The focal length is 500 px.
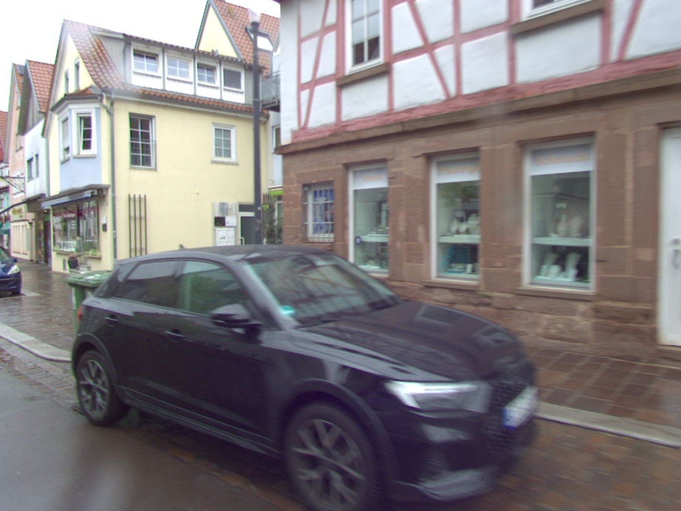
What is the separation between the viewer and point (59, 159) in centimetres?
2225

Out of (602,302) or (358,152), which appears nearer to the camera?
(602,302)

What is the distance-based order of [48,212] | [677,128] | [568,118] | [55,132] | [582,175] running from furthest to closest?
[48,212] → [55,132] → [582,175] → [568,118] → [677,128]

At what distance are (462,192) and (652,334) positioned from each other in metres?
3.21

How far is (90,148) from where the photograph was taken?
2041 centimetres

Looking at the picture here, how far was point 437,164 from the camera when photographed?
281 inches

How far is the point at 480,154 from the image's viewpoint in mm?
6649

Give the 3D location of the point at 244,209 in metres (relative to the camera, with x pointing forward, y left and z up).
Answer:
(20.27, 3.90, 1.82)

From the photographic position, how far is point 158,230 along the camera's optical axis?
18013 millimetres

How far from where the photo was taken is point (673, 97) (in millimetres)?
4959

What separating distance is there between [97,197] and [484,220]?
1509cm

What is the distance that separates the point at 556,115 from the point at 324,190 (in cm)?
400

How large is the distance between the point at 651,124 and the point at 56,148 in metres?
24.1

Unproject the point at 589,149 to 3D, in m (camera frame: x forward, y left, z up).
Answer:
(5.74, -2.84, 1.17)

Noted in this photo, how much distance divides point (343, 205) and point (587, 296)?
12.8 ft

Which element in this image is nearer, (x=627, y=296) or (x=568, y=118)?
(x=627, y=296)

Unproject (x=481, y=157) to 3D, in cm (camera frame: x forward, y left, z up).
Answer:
(664, -186, 126)

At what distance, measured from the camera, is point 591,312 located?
18.4 ft

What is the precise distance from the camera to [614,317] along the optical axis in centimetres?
541

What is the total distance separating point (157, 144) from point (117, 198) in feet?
7.89

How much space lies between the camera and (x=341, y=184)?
812 cm

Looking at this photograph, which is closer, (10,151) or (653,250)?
(653,250)

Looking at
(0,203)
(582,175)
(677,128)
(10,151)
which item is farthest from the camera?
(0,203)
